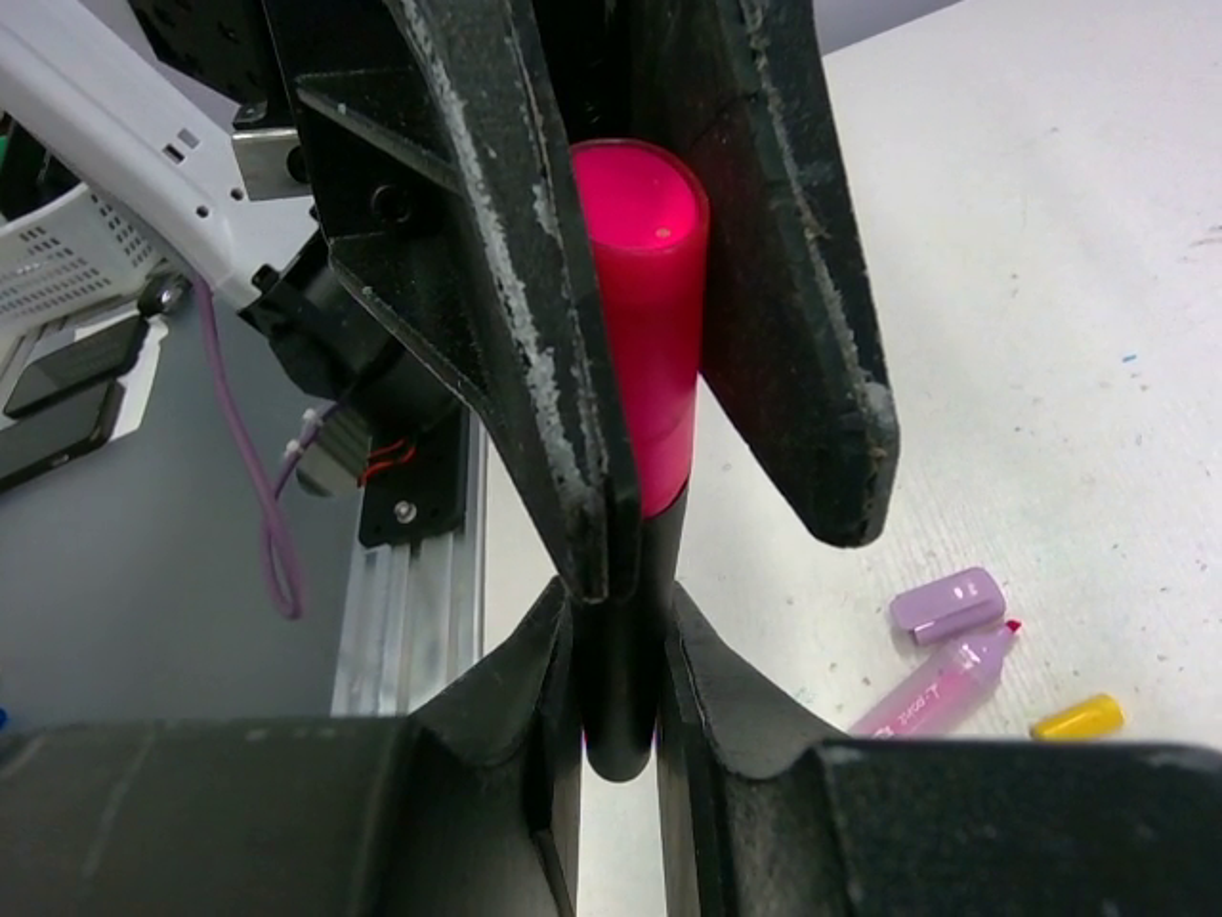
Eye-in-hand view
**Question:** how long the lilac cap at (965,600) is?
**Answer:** 44mm

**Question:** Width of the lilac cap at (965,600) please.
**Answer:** 23mm

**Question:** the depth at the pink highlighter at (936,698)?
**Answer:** 296mm

